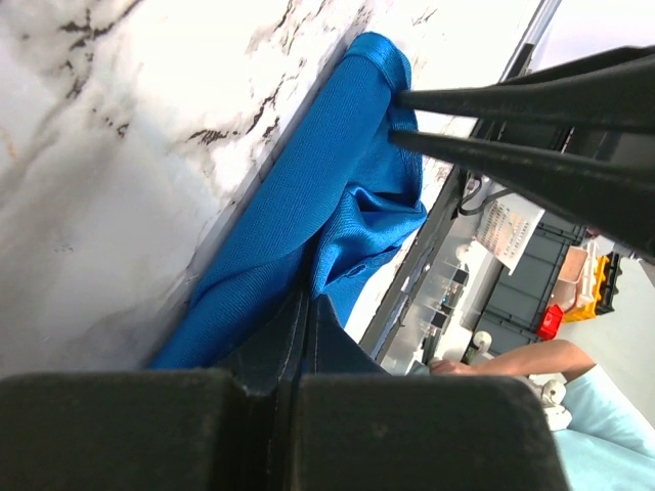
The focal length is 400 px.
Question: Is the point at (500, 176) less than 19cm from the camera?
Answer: yes

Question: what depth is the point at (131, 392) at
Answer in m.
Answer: approximately 0.033m

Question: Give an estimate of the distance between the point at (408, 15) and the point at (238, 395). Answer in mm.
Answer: approximately 149mm

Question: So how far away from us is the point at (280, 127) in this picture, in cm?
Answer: approximately 10.3cm

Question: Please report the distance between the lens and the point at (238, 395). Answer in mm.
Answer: approximately 40mm

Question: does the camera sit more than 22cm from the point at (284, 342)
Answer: no

